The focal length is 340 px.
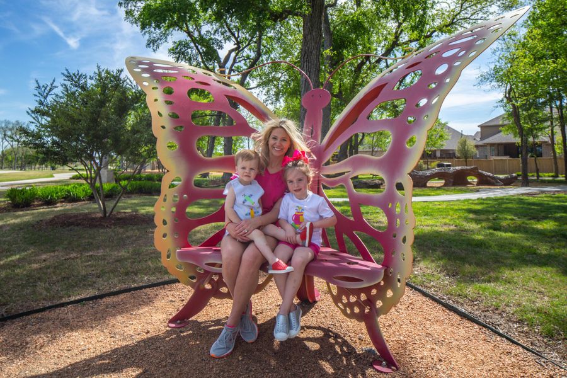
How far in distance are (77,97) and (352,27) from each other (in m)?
11.3

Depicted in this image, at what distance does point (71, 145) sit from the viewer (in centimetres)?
744

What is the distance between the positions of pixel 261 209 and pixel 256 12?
254 inches

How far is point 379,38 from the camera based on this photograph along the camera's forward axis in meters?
18.5

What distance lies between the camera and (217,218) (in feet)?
10.5

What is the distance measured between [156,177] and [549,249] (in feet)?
57.7

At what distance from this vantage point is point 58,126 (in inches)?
291

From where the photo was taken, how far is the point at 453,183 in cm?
1831

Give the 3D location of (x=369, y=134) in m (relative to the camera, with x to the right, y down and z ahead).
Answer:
(8.38, -5.31, 33.41)

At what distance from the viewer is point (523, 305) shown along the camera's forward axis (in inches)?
130

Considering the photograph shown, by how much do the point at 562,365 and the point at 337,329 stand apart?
62.9 inches

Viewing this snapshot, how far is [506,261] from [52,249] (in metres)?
6.88

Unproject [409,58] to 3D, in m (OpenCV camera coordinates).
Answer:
(1.00, -1.04, 2.74)

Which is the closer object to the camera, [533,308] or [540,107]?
[533,308]

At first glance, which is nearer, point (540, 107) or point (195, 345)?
point (195, 345)

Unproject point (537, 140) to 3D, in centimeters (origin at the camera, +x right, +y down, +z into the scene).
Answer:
(2294, -436, 3103)

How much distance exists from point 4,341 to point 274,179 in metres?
2.57

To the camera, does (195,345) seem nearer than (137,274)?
Yes

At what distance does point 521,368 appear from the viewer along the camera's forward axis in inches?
94.4

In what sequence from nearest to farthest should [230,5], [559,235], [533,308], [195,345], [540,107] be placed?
[195,345] → [533,308] → [559,235] → [230,5] → [540,107]

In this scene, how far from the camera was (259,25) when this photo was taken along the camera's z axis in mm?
8086

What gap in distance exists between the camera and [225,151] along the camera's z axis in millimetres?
19219

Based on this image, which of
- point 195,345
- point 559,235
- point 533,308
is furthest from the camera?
point 559,235
